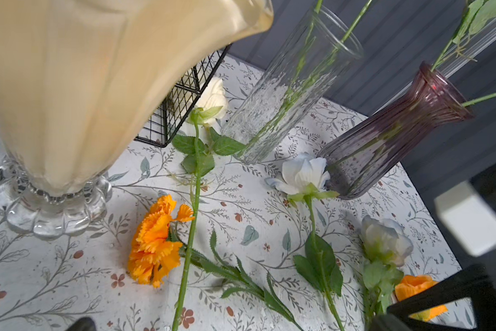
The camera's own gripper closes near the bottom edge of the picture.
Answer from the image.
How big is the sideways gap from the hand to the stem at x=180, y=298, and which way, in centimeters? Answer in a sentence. I need to move sideways to line up with the stem at x=180, y=298, and the move is 4.4 centimeters to the left.
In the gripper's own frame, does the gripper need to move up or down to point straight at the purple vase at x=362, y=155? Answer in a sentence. For pointing at the purple vase at x=362, y=155, the required vertical shift in the gripper's own frame is down.
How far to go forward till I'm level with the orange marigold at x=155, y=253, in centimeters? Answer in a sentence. Looking down the gripper's axis, the fingertips are behind the orange marigold at x=155, y=253 by 11.6 centimeters.
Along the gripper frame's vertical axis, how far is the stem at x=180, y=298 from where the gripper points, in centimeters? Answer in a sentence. For the arm to point straight at the stem at x=180, y=298, its up/down shift in the tool frame is 11.4 centimeters down.
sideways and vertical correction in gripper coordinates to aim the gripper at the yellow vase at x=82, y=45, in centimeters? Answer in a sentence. In the gripper's own frame, pointing the fingers straight at the yellow vase at x=82, y=45 calls for a shift of 5.2 centimeters to the left and 8.0 centimeters up.
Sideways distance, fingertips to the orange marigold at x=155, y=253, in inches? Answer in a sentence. The sideways correction needed to align the end effector with the orange marigold at x=155, y=253 is 2.5 inches to the left.
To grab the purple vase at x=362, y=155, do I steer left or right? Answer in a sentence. From the hand's current position, the purple vase at x=362, y=155 is to the right.
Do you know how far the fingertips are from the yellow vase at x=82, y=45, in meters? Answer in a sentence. The gap from the gripper tips to the yellow vase at x=82, y=45 is around 0.105 meters.
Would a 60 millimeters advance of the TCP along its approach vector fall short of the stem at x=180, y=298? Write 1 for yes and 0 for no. 1
